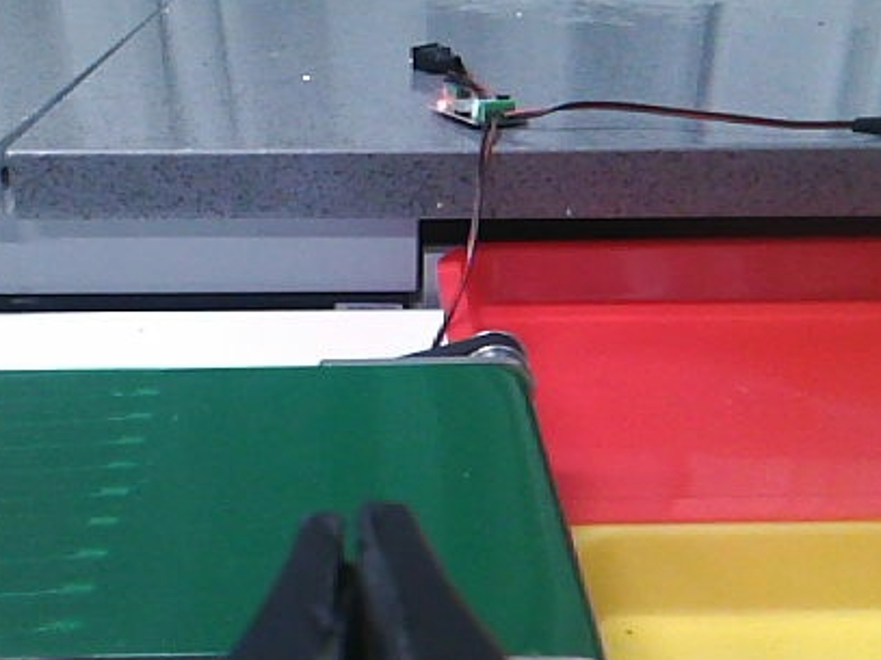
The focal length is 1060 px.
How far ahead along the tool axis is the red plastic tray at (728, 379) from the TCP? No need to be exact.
~38 centimetres
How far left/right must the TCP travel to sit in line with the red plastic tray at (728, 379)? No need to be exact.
Right: 18 centimetres
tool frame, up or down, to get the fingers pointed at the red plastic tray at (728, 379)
Down
